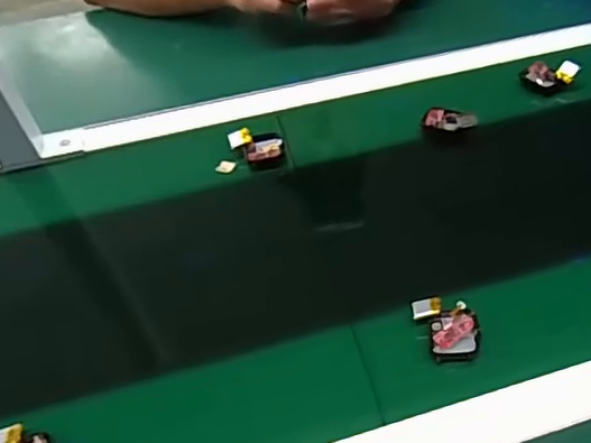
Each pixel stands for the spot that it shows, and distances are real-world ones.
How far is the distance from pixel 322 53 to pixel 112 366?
0.521 meters

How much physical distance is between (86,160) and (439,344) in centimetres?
43.6

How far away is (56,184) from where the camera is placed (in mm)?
732

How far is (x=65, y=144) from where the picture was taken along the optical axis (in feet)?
2.342

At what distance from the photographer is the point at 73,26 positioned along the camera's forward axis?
98.7 cm

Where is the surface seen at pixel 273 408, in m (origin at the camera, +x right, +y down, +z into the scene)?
(-0.013, 0.135, 0.455)

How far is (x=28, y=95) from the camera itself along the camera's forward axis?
1.004 metres

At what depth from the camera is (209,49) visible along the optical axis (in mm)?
1001

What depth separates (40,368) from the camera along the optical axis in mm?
796

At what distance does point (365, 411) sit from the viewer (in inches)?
16.96

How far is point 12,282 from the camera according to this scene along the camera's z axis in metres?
0.775

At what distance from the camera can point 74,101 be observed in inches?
40.39

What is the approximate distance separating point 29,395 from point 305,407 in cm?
46.7

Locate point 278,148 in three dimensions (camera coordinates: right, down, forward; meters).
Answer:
(-0.010, -0.069, 0.654)

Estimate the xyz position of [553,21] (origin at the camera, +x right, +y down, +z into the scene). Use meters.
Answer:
(0.331, -0.252, 0.785)
